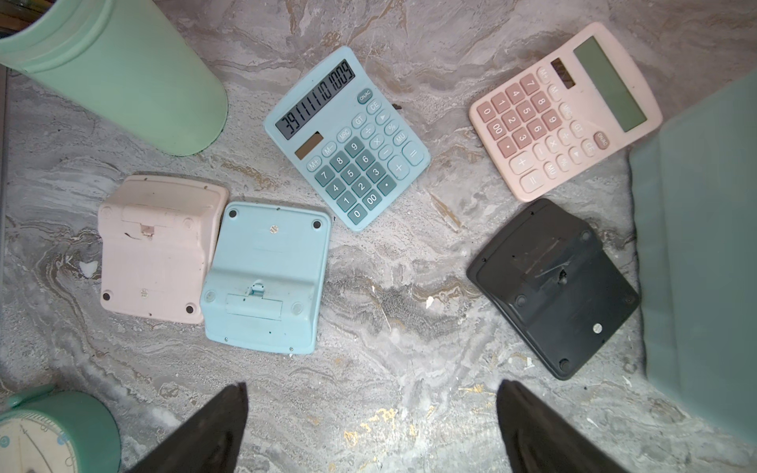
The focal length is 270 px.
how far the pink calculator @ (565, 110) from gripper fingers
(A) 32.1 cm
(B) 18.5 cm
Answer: (A) 32.1 cm
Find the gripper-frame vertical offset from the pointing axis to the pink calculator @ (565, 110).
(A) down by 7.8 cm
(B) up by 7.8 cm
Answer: (B) up by 7.8 cm
